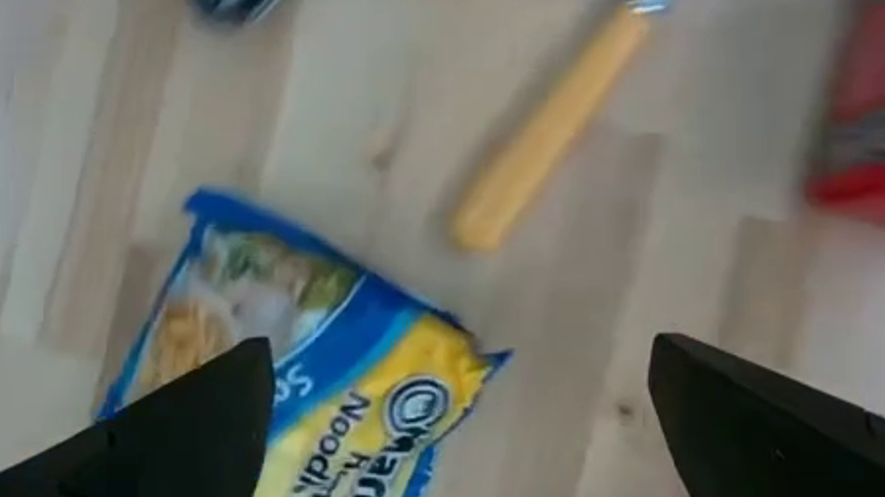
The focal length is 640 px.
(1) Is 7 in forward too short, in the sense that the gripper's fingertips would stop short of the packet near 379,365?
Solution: no
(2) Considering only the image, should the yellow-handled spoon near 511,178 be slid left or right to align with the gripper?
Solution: left
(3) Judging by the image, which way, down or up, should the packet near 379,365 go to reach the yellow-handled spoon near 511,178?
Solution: up
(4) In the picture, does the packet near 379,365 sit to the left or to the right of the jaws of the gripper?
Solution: left
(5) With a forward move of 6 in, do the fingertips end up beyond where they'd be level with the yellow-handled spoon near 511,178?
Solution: yes
